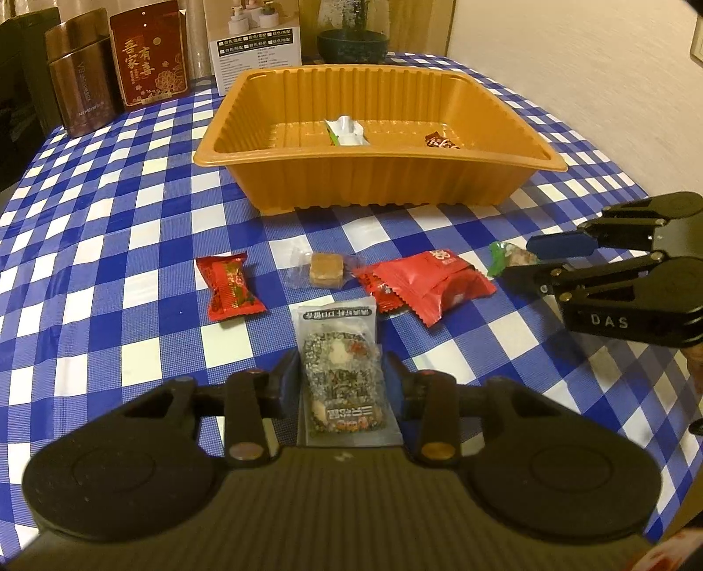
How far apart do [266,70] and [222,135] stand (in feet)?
0.52

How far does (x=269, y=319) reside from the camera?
0.19 metres

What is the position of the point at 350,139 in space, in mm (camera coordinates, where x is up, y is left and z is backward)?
(122, -6, -271)

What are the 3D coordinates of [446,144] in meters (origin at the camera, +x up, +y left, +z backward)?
(0.132, -0.102, -0.295)

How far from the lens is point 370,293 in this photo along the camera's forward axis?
0.621 feet

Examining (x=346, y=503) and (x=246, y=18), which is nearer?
(x=346, y=503)

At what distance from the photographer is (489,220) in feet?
0.82

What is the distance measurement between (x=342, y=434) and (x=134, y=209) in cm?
25.0

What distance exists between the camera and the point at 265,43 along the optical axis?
37.5 cm

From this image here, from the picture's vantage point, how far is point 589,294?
122 mm

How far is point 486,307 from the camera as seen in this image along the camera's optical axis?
0.20 meters

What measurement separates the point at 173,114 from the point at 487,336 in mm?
459

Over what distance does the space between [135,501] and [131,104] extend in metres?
0.55

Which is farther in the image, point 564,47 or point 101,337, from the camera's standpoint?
point 564,47

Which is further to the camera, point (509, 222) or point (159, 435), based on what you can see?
point (509, 222)

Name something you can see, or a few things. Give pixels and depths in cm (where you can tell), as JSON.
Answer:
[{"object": "red sweet", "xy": [231, 288], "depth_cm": 18.1}, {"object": "clear-wrapped sesame bar", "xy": [338, 365]}, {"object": "blue-checked cloth", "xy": [110, 246], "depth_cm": 21.5}, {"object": "large red packet", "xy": [433, 283], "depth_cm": 17.7}]

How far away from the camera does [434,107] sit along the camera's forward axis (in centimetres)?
34.5

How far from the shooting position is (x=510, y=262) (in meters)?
0.20
